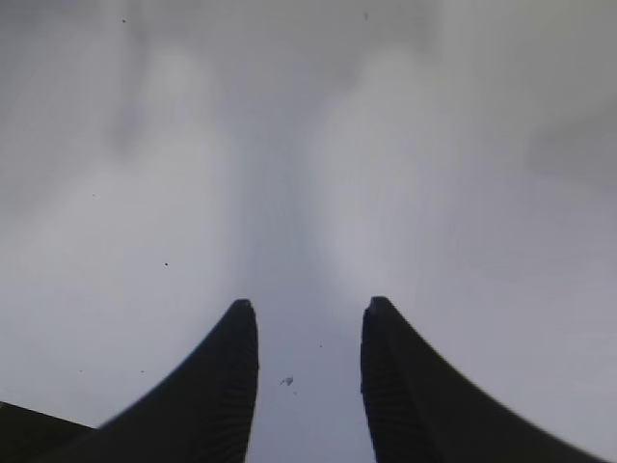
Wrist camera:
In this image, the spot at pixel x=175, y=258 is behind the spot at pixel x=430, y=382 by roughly 211 millimeters.
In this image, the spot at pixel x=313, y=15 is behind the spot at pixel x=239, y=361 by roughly 167 millimeters.
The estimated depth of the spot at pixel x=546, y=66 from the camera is 263 millimeters.
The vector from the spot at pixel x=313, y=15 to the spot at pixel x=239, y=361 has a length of 217 millimeters.
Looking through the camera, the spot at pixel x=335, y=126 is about 272 millimeters away.
